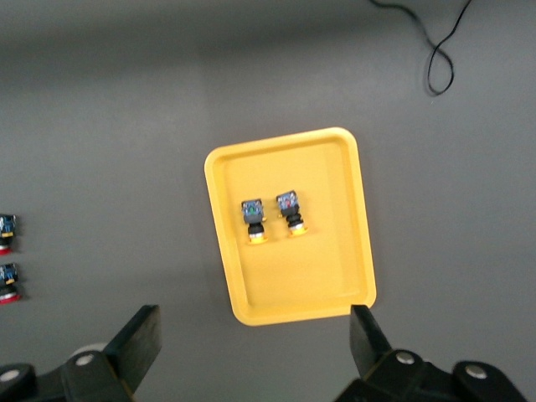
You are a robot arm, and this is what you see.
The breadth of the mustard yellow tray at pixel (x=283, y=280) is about 26.4 centimeters.
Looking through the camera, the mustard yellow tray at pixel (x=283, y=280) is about 61.6 centimeters away.
